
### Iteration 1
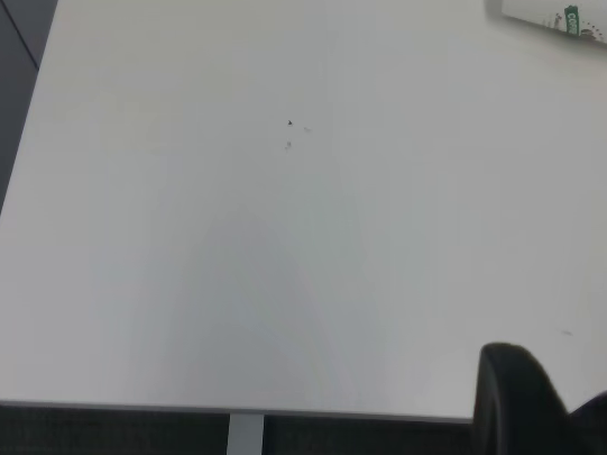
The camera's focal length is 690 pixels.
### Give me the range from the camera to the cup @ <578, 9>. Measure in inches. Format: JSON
{"result_in": 22.3}

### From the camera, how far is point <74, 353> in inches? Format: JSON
{"result_in": 19.0}


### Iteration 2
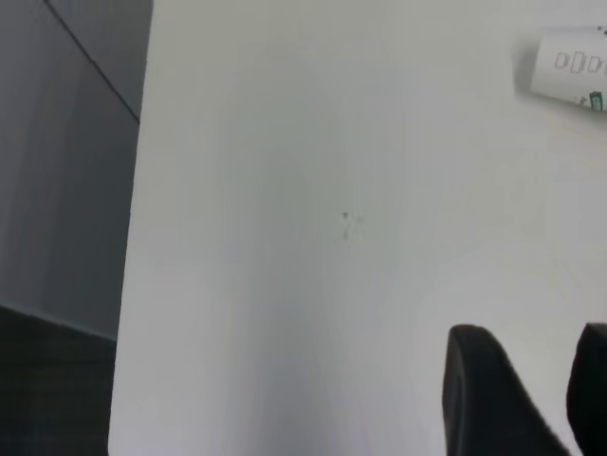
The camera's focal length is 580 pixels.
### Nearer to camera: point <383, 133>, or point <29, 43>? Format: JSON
{"result": "point <383, 133>"}

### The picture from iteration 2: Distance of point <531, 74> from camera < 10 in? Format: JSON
{"result": false}


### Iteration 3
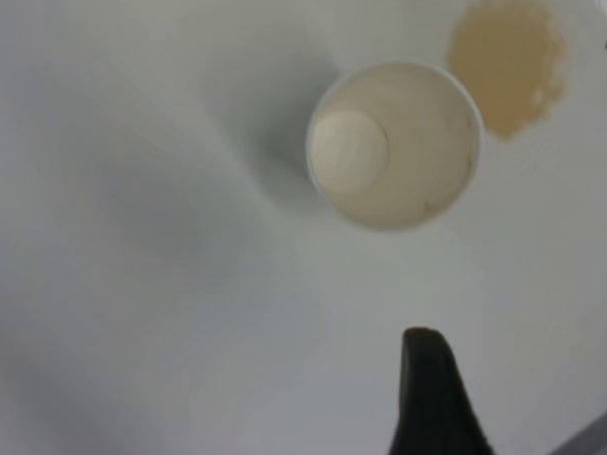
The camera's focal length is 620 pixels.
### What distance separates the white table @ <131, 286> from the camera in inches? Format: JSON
{"result_in": 16.3}

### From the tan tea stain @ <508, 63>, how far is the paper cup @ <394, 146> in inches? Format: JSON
{"result_in": 4.2}

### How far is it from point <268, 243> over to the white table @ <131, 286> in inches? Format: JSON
{"result_in": 3.8}

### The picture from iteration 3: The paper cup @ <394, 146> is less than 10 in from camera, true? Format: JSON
{"result": false}


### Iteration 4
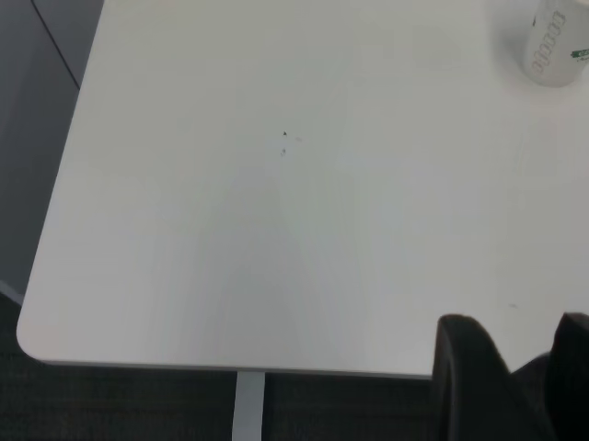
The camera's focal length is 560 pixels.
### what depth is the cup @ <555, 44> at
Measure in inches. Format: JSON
{"result_in": 21.4}

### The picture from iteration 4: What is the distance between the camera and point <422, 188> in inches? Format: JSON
{"result_in": 21.1}

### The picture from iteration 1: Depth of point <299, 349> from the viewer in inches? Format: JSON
{"result_in": 18.9}

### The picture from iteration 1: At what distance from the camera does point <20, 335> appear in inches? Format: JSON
{"result_in": 19.3}

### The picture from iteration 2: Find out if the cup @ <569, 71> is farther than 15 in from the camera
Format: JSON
{"result": true}

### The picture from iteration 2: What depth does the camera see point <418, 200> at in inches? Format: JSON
{"result_in": 22.0}

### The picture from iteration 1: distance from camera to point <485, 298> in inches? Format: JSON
{"result_in": 19.5}

